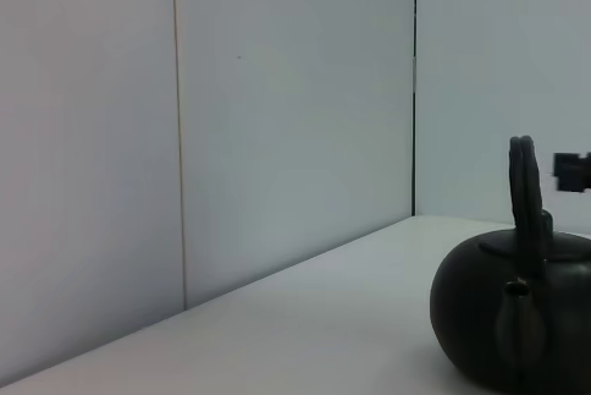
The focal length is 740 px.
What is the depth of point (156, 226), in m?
0.60
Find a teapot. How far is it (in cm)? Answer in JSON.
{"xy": [537, 318], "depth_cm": 42.4}
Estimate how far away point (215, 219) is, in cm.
66.1
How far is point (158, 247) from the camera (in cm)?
60.8
